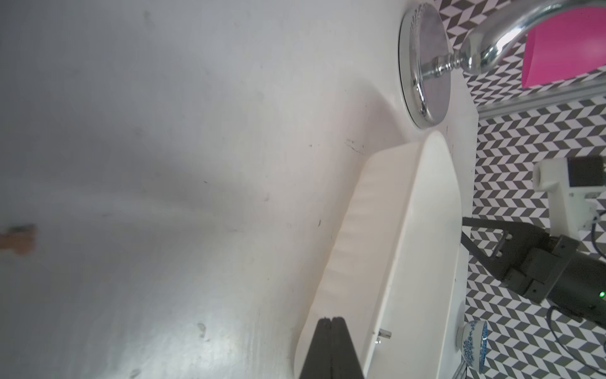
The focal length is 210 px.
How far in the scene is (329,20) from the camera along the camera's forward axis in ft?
0.590

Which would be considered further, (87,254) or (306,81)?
(306,81)

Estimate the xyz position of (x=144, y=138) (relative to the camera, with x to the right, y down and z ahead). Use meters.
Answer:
(-0.078, -0.025, 0.096)

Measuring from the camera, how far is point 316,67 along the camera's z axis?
170mm

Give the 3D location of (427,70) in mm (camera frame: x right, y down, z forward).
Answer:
(146, -156, 277)

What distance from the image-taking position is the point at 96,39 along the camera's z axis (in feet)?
0.278

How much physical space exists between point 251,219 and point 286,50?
0.113 meters

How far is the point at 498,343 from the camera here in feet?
1.987

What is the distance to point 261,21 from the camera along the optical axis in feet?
0.444

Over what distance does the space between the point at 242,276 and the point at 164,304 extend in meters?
0.040

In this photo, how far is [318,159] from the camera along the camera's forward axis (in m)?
0.174

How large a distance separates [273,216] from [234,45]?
0.100 meters

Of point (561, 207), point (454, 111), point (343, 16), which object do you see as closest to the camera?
point (343, 16)

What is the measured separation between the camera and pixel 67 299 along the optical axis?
8.1 cm

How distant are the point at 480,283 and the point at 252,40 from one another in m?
0.810

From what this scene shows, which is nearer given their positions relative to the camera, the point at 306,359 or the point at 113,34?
the point at 306,359

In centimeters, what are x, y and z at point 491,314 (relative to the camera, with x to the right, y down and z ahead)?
(51.3, 31.7, 61.8)

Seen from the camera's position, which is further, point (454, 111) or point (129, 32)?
point (454, 111)

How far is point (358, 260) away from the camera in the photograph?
0.521 feet

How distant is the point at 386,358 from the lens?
238 millimetres

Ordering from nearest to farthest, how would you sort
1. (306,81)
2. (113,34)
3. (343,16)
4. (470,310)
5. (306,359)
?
(306,359) → (113,34) → (306,81) → (343,16) → (470,310)

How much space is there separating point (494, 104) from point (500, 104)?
0.014m

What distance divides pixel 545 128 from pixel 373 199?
2.397 ft
